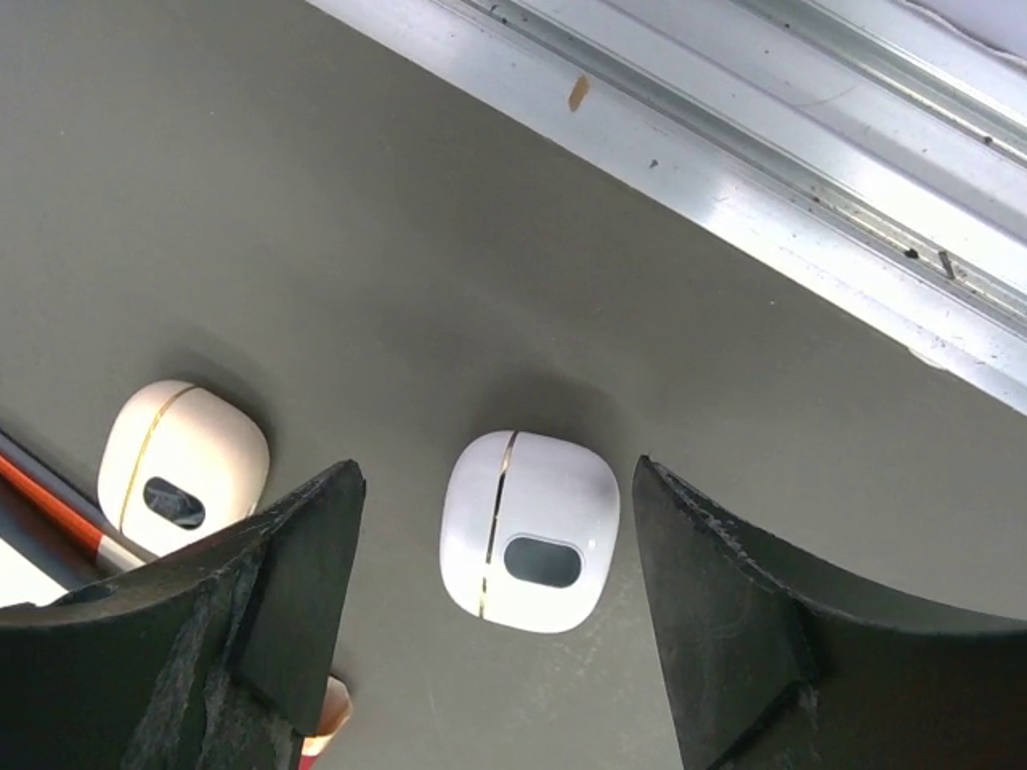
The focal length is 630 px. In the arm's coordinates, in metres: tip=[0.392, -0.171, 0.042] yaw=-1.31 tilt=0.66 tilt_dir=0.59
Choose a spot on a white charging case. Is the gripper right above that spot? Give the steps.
White charging case: at (186, 461)
Where the gripper would land: (502, 467)
Offset right in the picture ≈ -0.088 m
Offset up in the picture ≈ -0.007 m
Picture right, in the arm's axes = (cos(yaw), sin(yaw)) = (cos(-1.31), sin(-1.31)) = (0.258, -0.966)
Picture up, in the arm's axes = (-sin(yaw), cos(yaw)) = (0.966, 0.258)
Move = offset right · picture right + offset up · picture up = -0.088 · (0.258, -0.966) + (-0.007) · (0.966, 0.258) = (-0.029, 0.083) m
Target = tip + move = (0.392, -0.171) + (-0.029, 0.083) = (0.363, -0.088) m
Length of the move = √((-0.029)² + 0.083²) = 0.088 m
Lined up (within 0.02 m)? 0.088 ≥ 0.02, so no
